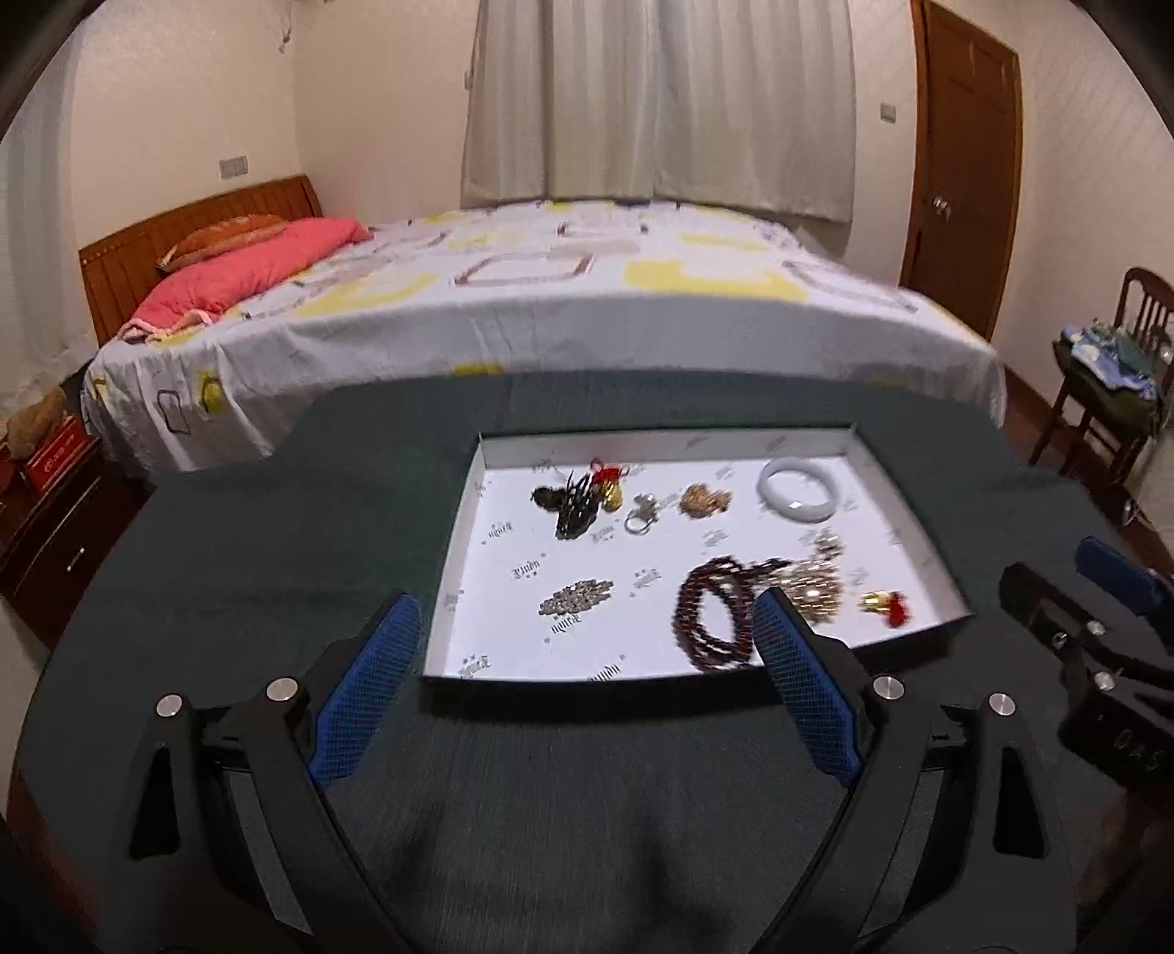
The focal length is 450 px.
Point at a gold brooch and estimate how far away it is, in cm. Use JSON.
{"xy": [705, 501], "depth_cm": 32.3}
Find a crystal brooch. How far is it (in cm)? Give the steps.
Location: (577, 596)
Edge pixels: (539, 610), (612, 586)
Apparent span = sqrt((612 - 539)^2 + (610 - 586)^2) = 77 px
Real span ≈ 4.8 cm
Depth = focal length * real span / apparent span = 450 * 4.8 / 77 = 28.1 cm
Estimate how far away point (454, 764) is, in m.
0.186
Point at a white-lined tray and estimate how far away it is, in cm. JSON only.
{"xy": [888, 519], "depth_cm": 30.1}
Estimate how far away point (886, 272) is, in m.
1.698
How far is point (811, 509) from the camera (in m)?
0.307
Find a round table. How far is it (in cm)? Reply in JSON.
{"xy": [257, 573], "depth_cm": 27.8}
